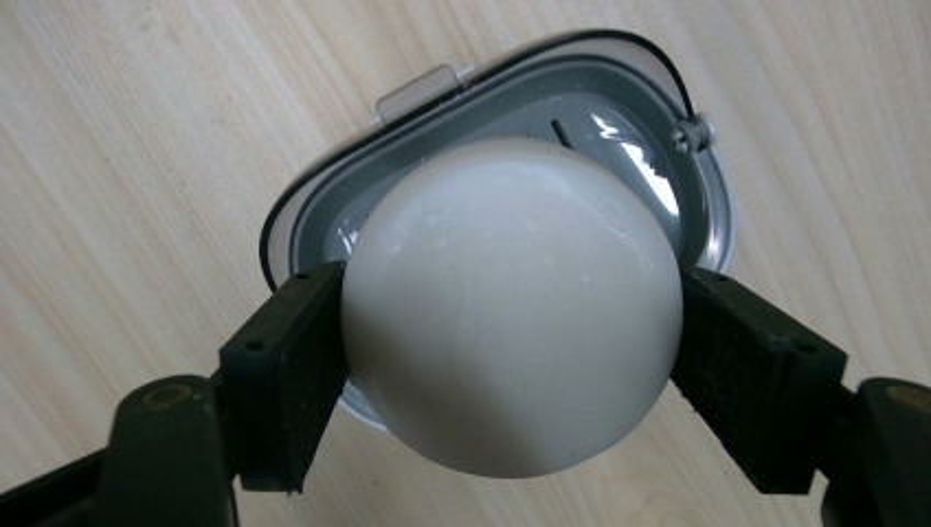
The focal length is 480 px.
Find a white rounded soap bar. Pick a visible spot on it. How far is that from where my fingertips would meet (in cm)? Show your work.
Where the fingertips would meet: at (502, 291), depth ≈ 11.2 cm
White rounded soap bar: at (512, 293), depth ≈ 7.4 cm
Ahead = object depth - fingertip depth = 7.4 - 11.2 = -3.8 cm
Right of the fingertips ≈ -0.1 cm
Down from the fingertips ≈ -0.2 cm
Total distance = √(ahead² + right² + down²) = √((-3.8)² + (-0.1)² + (-0.2)²) = 3.8 cm
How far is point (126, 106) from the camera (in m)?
0.174
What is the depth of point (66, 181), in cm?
17.9
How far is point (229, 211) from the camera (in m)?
0.181
